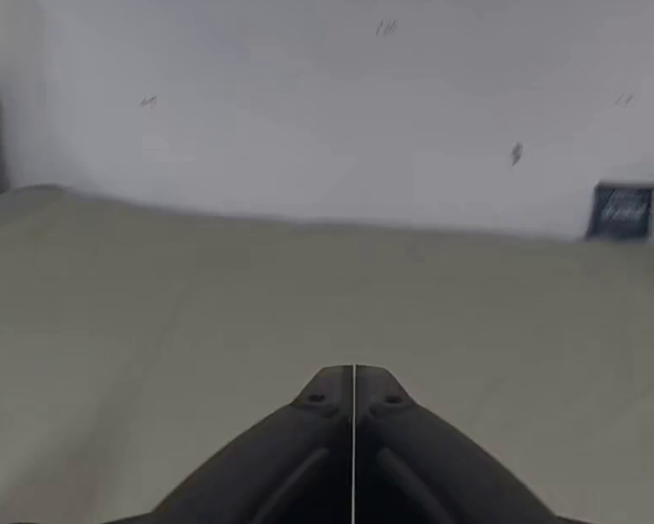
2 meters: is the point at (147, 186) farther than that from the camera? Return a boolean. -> false
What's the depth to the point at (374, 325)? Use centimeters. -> 75.5 centimeters
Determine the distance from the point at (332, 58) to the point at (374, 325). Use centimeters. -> 66.7 centimeters
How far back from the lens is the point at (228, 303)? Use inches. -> 31.5 inches
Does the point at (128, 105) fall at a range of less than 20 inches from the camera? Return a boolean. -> false
